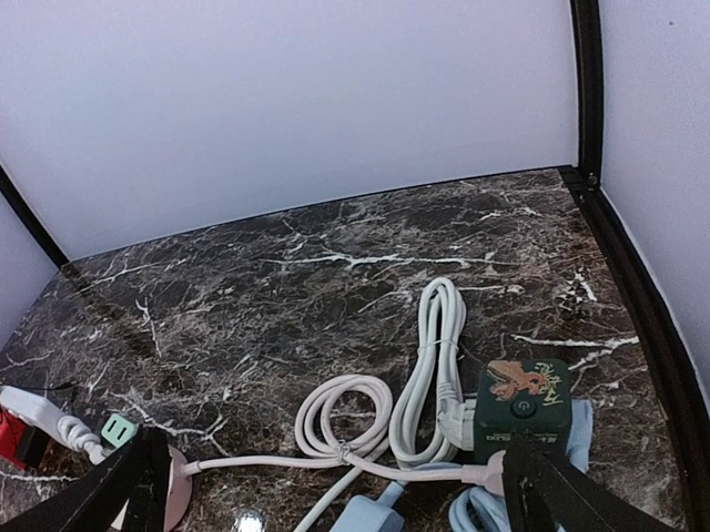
### Which is nearest the camera out of point [492, 324] and point [448, 50]?
Point [492, 324]

### Need the closer of point [131, 96] and point [546, 256] to the camera.
Point [546, 256]

### depth of point [384, 242]
In millimeters, please.
About 458 mm

### Estimate how far point [492, 324] lies from point [131, 96] in the physical scene. In millimeters, please.
About 617 mm

### Give me the range from the camera to point [321, 19]. In millimeters, please.
About 413 mm

### What is the distance between point [192, 319] and point [448, 50], measured point to point? In millimeters, please.
About 477 mm

### What distance is point [192, 319] from the camera at? In millimeters, please.
About 462 mm

